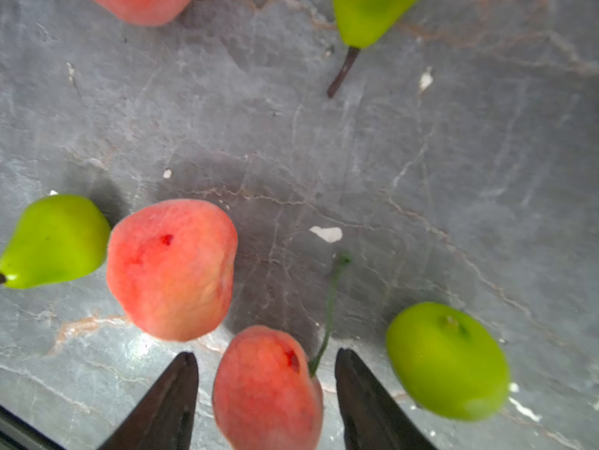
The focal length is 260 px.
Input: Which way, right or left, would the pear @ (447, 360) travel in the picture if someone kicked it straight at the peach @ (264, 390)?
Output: left
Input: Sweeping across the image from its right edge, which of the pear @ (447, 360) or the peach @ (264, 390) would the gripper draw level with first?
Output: the pear
